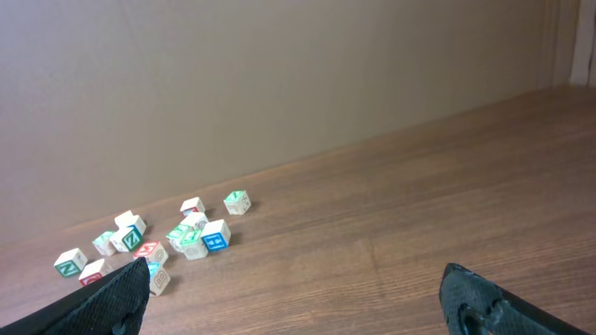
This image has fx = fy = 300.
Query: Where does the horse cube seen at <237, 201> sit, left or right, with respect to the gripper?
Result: The horse cube seen at <237, 201>? left.
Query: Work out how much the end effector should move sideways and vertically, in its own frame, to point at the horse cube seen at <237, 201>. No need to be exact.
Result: Go 10 centimeters to the left and 19 centimeters down.
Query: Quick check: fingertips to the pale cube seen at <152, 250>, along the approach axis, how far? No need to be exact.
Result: 27 centimeters more.
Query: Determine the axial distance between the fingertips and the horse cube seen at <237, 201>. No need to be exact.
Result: I'd say 36 centimeters.
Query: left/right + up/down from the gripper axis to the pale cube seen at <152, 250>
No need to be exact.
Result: The in-plane displacement from the gripper axis to the pale cube seen at <152, 250> amounts to 21 centimeters to the left and 22 centimeters down.
